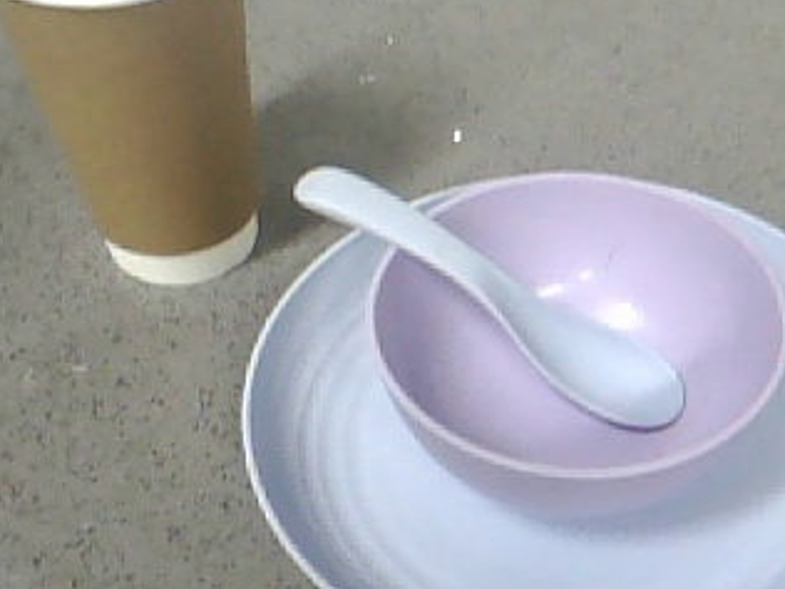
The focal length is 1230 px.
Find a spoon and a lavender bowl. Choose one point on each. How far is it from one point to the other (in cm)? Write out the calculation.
Spoon: at (609, 371), depth ≈ 43.1 cm
Lavender bowl: at (614, 247), depth ≈ 44.2 cm
Offset in the image plane ≈ 4.5 cm
Depth offset = 44.2 − 43.1 = 1.1 cm
Distance = √(offset in the image plane² + depth offset²) = √(4.5² + 1.1²) = 4.6 cm
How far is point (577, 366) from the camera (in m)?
0.430
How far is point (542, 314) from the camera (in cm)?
43.3
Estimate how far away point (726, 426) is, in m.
0.372
